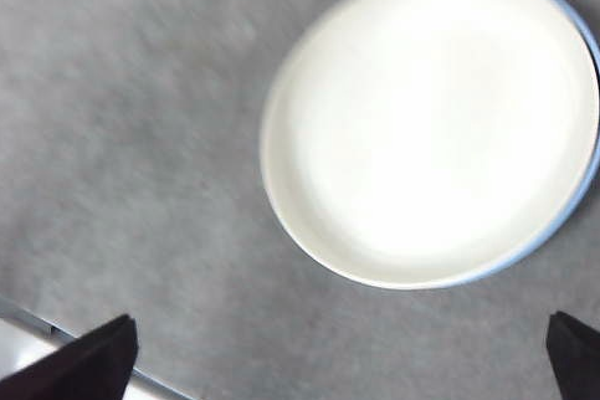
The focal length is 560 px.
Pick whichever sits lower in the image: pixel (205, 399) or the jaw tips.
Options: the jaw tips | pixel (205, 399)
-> pixel (205, 399)
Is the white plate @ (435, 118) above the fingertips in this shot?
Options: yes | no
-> yes
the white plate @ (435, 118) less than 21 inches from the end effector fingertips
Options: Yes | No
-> Yes
